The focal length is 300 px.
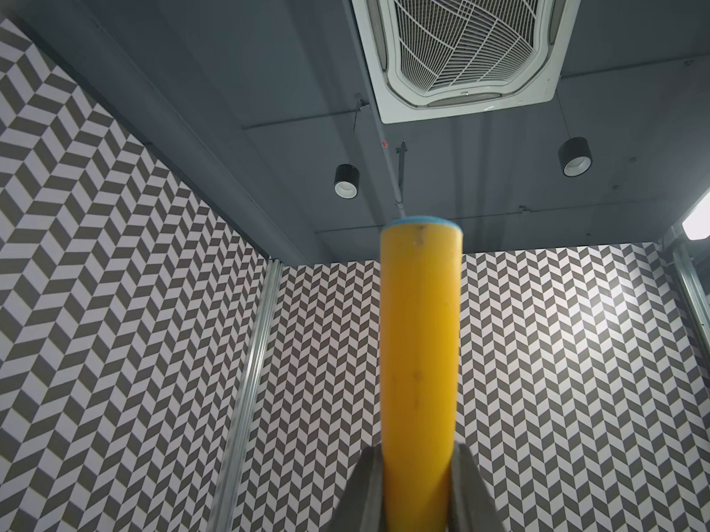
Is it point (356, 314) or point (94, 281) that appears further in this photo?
point (356, 314)

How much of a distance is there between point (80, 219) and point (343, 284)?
0.51 meters

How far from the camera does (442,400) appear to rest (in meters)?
0.07

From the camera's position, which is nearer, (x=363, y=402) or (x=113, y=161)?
(x=113, y=161)

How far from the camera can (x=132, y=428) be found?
1.684ft

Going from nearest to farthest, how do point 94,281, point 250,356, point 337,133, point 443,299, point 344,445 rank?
point 443,299 → point 94,281 → point 344,445 → point 250,356 → point 337,133

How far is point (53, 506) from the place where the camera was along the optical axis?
0.42 metres

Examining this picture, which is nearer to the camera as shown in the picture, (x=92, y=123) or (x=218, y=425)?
(x=92, y=123)

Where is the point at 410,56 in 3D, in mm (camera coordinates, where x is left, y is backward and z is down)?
(-247, -1295, -833)

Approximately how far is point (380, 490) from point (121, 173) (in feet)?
2.00

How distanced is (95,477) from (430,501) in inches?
23.67

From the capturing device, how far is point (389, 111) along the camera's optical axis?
1.53 m

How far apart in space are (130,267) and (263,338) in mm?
338

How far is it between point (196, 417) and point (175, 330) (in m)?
0.17

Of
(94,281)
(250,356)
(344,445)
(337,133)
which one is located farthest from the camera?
(337,133)

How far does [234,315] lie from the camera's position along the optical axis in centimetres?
74.1

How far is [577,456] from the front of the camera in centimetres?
51.0

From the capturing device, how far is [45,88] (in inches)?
17.60

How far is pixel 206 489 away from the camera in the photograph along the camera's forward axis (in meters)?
0.63

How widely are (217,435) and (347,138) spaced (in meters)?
2.07

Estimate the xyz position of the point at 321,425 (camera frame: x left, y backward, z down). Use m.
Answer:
(0.071, -0.675, 0.342)

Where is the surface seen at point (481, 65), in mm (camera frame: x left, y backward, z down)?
(-558, -1274, -813)

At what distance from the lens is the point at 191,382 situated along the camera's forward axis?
61.8cm
